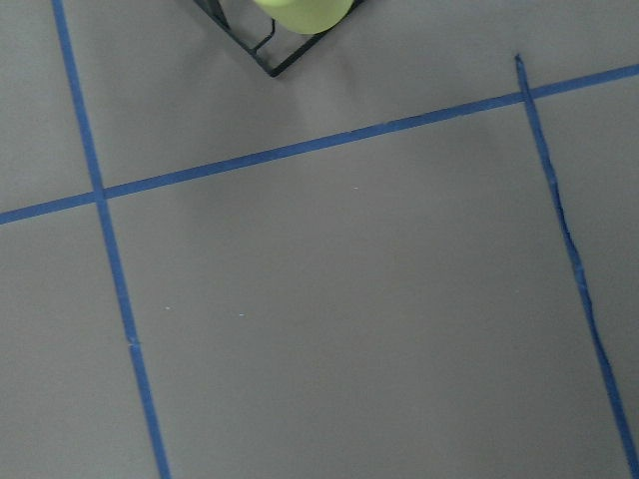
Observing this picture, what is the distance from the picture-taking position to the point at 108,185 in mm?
421

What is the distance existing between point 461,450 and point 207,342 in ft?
0.80

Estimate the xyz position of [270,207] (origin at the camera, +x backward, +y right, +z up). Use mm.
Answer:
(-420, -45, 32)

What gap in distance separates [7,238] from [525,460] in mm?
504

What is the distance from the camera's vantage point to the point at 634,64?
1.399 ft

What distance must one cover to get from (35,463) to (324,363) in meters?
0.27

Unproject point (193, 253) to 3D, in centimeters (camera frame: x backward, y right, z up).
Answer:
(-41.8, -11.4, -1.1)

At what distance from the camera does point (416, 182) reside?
42.1cm

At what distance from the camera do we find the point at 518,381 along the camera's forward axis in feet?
1.35

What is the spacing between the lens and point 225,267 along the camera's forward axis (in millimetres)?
417

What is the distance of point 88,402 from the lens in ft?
1.35

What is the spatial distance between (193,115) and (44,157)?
0.462 feet

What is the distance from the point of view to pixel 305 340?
0.41 m

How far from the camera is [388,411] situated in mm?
411

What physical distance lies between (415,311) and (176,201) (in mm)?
237

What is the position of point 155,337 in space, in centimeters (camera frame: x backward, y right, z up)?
(-41.4, -14.7, -8.5)

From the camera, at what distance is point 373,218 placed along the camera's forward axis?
1.375 ft

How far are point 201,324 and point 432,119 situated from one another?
28.0 centimetres
